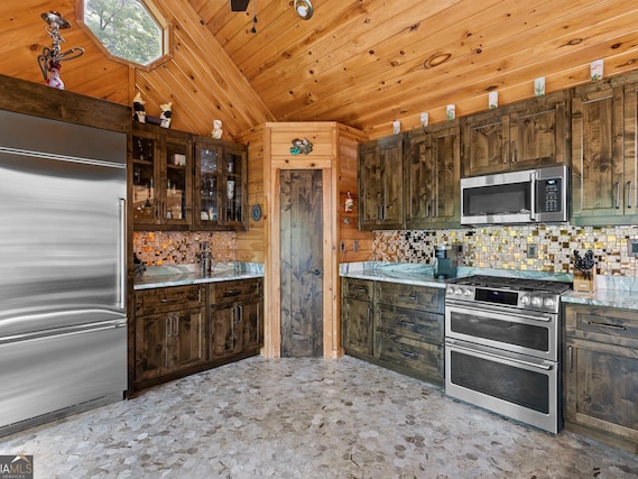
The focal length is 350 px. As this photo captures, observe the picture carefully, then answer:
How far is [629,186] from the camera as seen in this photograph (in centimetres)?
230

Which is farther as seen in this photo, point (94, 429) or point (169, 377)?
point (169, 377)

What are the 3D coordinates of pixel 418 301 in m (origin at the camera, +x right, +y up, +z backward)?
(0.91, -0.56, -3.15)

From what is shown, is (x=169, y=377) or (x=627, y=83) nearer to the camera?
(x=627, y=83)

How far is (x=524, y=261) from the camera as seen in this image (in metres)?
3.06

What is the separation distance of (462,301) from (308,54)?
2.72 m

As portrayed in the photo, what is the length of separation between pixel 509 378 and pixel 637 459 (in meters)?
0.75

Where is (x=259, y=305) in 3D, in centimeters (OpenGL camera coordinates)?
(-67, -75, -391)

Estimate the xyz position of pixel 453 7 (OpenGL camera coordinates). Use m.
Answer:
(1.00, 1.72, -2.56)

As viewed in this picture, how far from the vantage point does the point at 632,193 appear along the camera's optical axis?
228 centimetres

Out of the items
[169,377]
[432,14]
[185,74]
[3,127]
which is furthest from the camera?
[185,74]

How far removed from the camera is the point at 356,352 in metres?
3.75

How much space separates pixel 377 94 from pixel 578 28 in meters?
1.67

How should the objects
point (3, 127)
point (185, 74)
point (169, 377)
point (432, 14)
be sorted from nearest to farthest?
1. point (3, 127)
2. point (432, 14)
3. point (169, 377)
4. point (185, 74)

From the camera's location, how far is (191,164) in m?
3.68

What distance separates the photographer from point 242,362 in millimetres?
3689

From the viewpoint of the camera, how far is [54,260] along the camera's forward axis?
7.97 ft

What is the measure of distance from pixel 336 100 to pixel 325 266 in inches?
72.3

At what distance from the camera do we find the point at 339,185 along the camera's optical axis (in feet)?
12.5

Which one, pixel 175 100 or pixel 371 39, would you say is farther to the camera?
pixel 175 100

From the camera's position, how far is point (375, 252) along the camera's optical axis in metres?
4.26

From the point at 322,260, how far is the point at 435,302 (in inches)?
51.5

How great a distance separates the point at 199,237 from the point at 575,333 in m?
3.65
